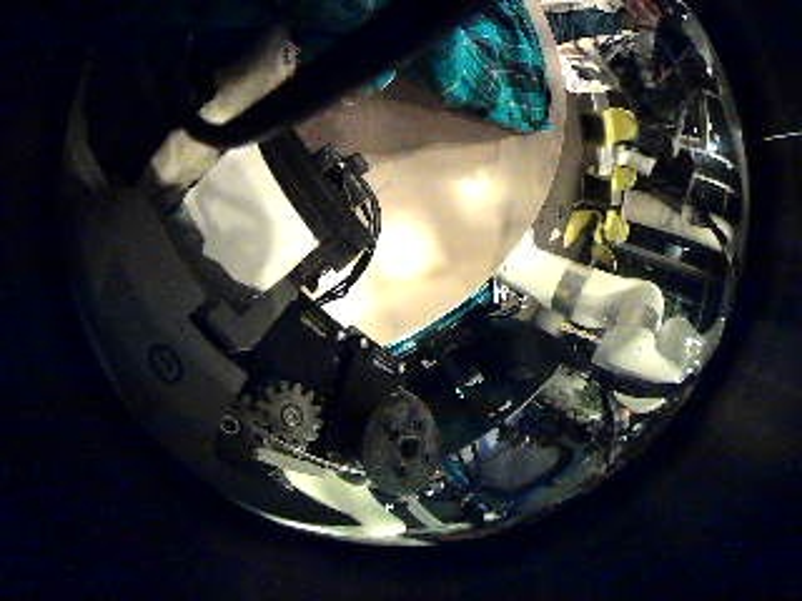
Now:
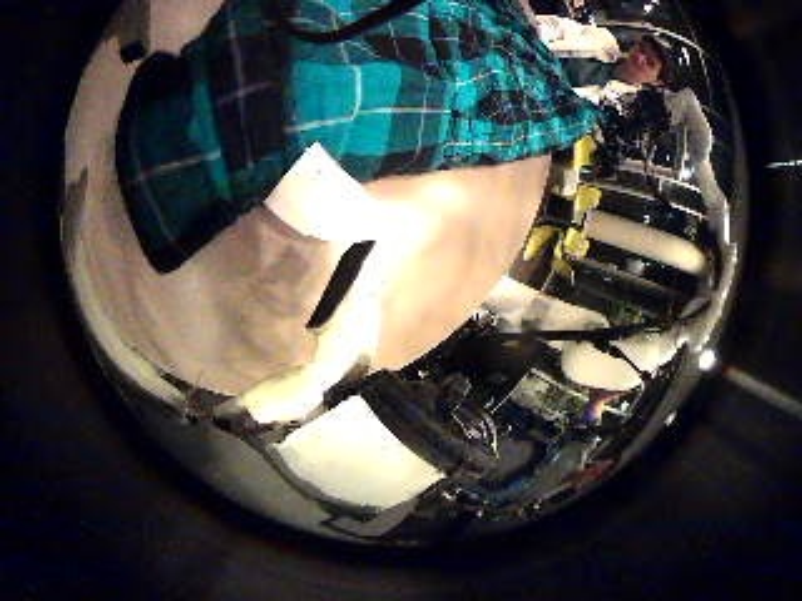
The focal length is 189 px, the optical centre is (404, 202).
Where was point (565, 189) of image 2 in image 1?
[600, 168]
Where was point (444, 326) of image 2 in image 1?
[440, 291]
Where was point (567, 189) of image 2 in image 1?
[602, 168]
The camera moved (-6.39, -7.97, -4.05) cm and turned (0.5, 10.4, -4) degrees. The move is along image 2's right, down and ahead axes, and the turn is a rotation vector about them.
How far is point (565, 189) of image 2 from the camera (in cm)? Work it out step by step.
In image 1: (600, 168)
Lens distortion: too large to triangulate
Depth ≈ 288.0 cm
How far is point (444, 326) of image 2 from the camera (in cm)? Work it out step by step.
In image 1: (440, 291)
Lens distortion: too large to triangulate
Depth ≈ 25.0 cm
